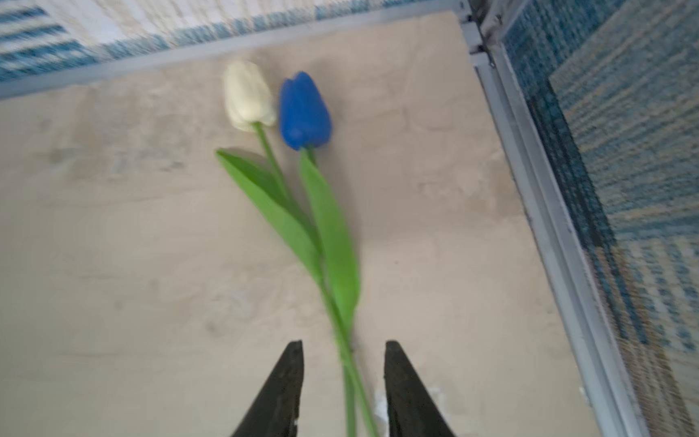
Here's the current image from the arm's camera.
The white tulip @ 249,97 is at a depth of 17 cm.
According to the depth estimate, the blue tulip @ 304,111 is 16 cm from the camera.
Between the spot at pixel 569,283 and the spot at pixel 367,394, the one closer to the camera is the spot at pixel 367,394.
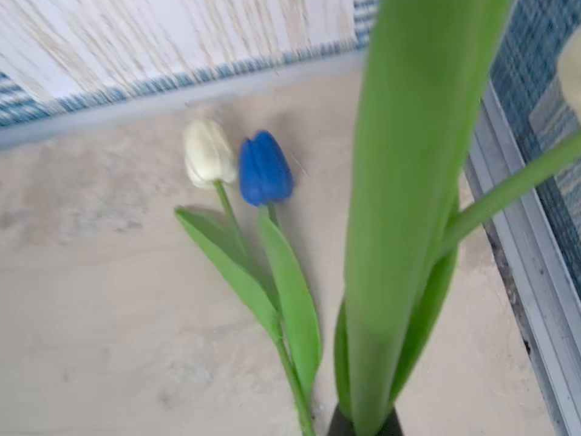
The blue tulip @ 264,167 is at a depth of 26 cm.
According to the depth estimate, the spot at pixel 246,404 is 25 cm from the camera.
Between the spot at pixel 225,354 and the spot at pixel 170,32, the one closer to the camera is the spot at pixel 225,354.
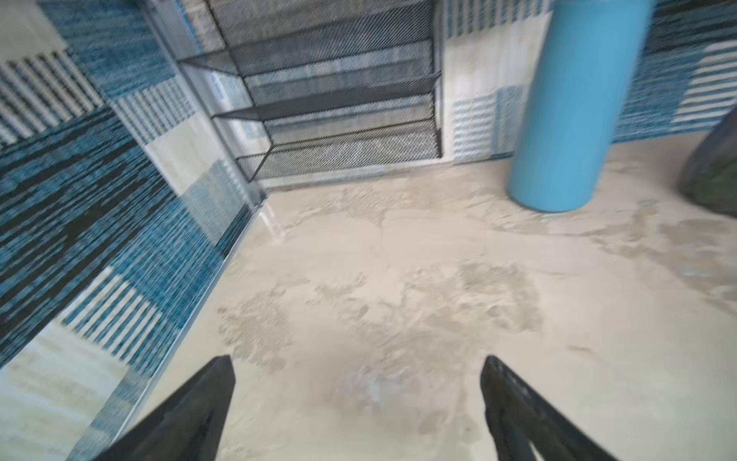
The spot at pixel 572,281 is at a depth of 28 cm.
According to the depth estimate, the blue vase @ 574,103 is 26 cm from the camera.
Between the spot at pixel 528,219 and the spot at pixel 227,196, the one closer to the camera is the spot at pixel 528,219.
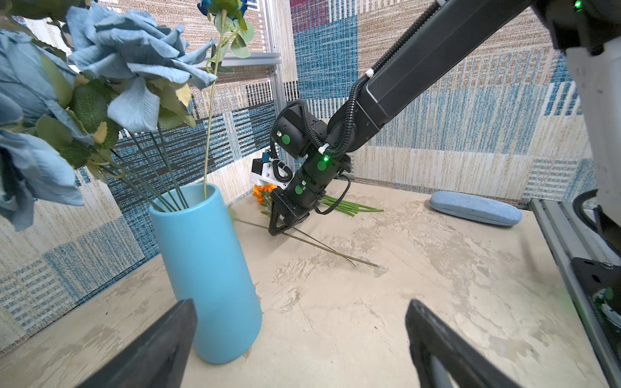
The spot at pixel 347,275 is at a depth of 39 cm.
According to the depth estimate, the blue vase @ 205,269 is 24 cm from the camera.
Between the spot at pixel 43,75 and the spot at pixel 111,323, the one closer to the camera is the spot at pixel 43,75.
